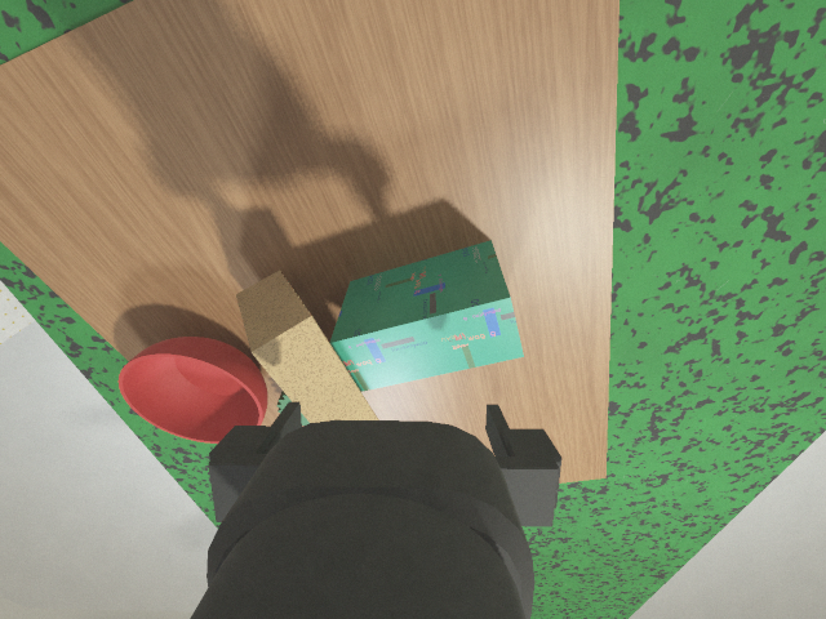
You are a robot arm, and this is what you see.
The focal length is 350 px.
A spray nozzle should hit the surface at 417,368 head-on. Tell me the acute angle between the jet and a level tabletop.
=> ~90°.
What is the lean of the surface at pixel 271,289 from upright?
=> ~0°.
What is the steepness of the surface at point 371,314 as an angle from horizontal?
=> ~90°.
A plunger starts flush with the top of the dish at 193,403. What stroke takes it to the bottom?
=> ~0.036 m.
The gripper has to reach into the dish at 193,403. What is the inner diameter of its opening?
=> ~0.101 m.
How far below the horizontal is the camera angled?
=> ~54°.
